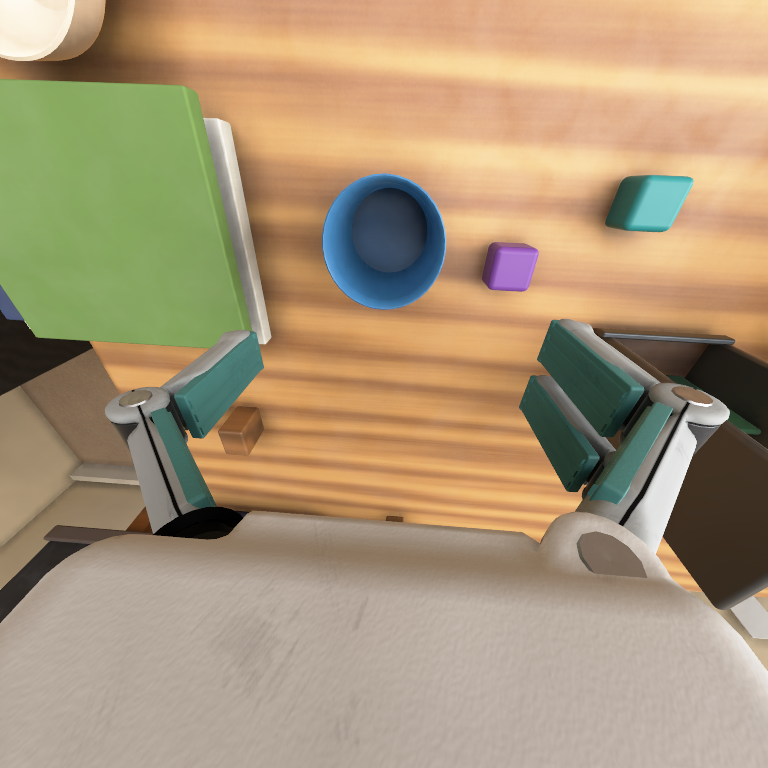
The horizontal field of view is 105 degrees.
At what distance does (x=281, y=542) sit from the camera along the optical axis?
0.040 metres

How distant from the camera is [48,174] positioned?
0.206 m

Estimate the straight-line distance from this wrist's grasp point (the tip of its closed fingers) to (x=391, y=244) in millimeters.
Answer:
174

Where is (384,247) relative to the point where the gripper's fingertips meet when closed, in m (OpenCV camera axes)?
(-0.004, -0.111, 0.134)

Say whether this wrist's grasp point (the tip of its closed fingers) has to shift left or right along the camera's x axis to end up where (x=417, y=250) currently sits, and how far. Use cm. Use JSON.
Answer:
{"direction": "right", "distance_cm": 2.5}

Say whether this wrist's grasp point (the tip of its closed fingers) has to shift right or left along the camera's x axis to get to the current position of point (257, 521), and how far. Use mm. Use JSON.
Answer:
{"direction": "left", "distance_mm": 24}

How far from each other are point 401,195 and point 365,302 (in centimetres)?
10.5

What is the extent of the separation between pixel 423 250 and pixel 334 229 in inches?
3.62

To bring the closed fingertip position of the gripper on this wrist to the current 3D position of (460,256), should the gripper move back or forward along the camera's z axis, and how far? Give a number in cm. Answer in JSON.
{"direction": "forward", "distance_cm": 13.7}

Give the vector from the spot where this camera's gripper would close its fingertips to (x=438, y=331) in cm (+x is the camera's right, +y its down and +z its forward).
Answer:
(5.2, -4.4, 17.8)

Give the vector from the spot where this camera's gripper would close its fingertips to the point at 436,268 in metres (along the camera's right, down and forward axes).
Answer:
(0.030, -0.066, 0.067)

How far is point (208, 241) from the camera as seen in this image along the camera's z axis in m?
0.224

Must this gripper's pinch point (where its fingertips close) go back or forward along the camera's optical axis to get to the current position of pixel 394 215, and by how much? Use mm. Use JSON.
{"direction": "forward", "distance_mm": 119}

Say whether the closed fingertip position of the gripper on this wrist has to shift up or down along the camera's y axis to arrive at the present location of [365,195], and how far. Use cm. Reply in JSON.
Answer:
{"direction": "up", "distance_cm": 13.7}

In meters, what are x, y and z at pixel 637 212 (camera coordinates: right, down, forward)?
(0.185, -0.125, 0.214)

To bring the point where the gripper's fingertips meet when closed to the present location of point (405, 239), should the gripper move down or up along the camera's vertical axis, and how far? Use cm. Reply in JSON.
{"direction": "up", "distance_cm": 11.6}

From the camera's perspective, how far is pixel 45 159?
0.201m

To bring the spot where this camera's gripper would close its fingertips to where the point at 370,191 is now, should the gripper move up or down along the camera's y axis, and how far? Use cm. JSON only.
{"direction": "up", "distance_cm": 13.7}

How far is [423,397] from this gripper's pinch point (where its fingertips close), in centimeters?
23.3

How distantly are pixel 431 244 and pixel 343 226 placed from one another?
69 millimetres
